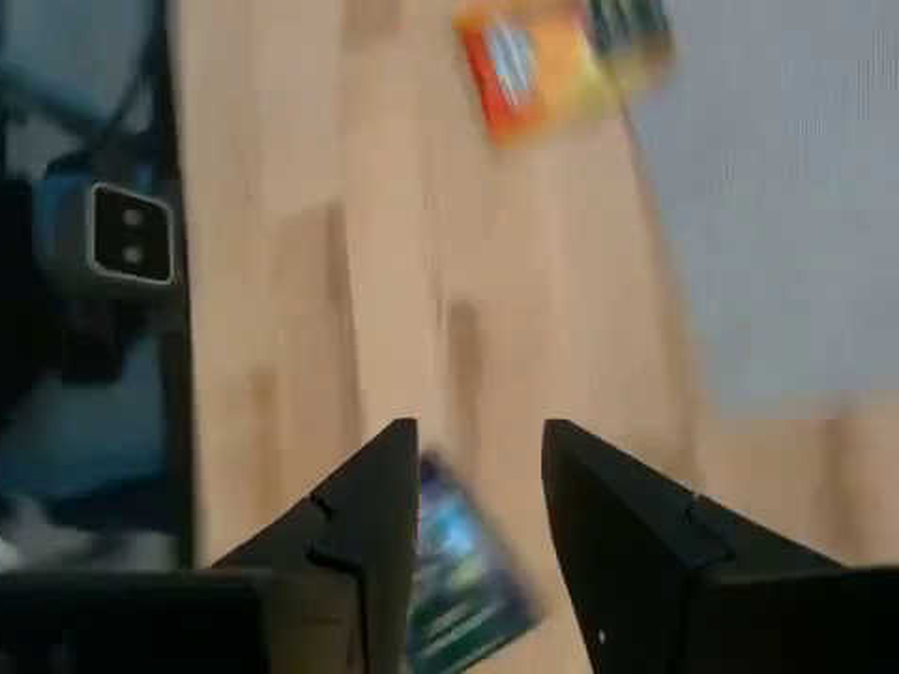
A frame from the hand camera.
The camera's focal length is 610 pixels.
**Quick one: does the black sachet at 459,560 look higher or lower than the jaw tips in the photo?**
lower

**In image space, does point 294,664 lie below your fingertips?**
yes

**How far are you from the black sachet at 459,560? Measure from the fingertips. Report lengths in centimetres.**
14.2 centimeters

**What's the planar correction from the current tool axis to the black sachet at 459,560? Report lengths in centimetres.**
left 0.1 centimeters and down 10.7 centimeters

